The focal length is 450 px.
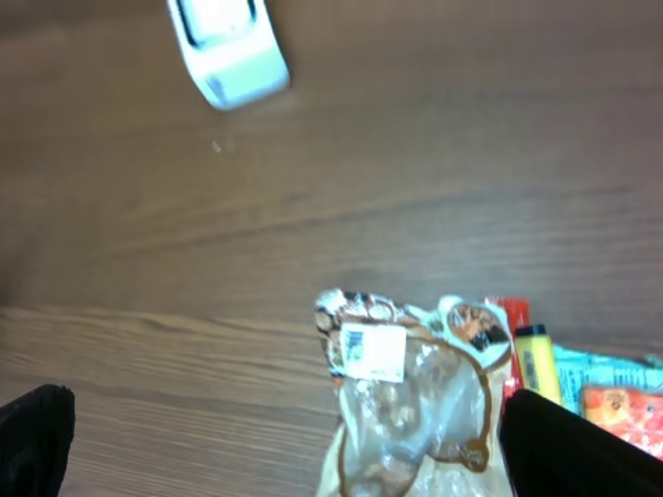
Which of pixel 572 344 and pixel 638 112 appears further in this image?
pixel 638 112

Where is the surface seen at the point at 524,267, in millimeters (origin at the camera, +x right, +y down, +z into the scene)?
(151, 15, 369)

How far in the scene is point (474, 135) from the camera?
40.5 centimetres

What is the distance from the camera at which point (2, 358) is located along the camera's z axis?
0.452 m

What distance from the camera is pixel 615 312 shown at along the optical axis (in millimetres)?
348

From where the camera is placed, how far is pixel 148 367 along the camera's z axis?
1.360 feet

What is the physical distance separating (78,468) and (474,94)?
0.508m

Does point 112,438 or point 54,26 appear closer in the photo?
point 112,438

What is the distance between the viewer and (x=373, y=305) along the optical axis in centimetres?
35.4

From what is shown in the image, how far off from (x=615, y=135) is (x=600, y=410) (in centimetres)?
21.9

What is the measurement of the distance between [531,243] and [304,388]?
0.219m

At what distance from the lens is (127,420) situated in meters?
0.405

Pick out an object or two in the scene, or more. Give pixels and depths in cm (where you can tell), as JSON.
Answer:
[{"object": "clear packet", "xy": [412, 406]}, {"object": "white barcode label", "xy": [376, 351], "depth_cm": 34.2}]

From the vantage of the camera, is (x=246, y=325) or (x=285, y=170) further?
(x=285, y=170)

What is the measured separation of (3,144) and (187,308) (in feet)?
1.174

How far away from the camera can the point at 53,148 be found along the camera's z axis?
1.679 feet

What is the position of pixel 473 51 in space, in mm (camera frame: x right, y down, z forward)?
(130, -182, 426)

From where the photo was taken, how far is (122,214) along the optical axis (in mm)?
465
